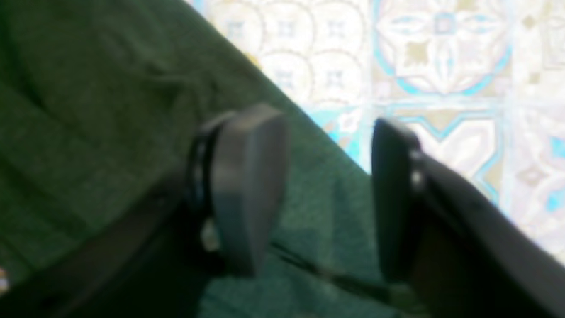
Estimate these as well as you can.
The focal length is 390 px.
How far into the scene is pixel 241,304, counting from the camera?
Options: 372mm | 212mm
212mm
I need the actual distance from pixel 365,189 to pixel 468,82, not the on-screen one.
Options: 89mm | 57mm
89mm
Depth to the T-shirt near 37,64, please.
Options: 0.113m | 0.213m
0.213m
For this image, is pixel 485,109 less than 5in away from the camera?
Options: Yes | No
No
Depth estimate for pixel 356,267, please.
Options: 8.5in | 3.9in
8.5in
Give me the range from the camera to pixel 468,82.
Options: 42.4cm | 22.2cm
22.2cm
